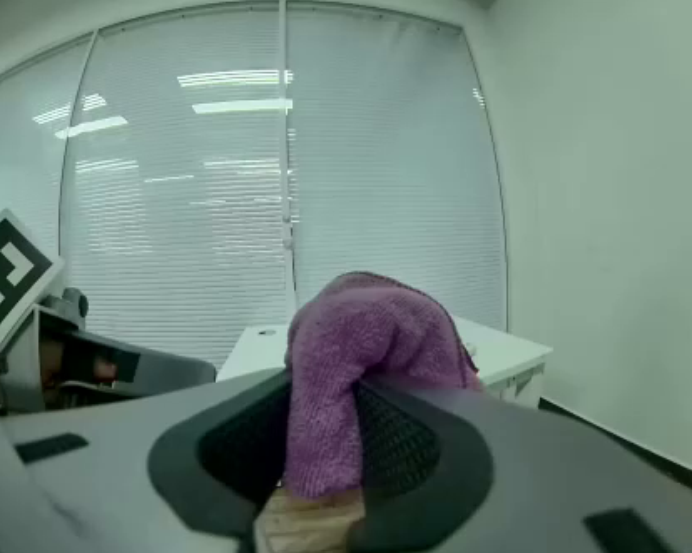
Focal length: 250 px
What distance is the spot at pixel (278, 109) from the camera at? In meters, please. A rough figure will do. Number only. 0.90
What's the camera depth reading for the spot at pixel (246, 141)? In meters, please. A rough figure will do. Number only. 0.89
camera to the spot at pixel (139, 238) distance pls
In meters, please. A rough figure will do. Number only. 0.83
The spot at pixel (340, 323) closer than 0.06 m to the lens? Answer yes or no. No
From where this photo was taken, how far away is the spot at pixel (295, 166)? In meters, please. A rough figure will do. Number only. 0.95
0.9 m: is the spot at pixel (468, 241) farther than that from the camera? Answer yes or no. Yes
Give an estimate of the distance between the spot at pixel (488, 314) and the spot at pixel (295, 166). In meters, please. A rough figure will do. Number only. 1.19
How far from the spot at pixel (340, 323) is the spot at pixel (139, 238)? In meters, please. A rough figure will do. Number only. 1.12
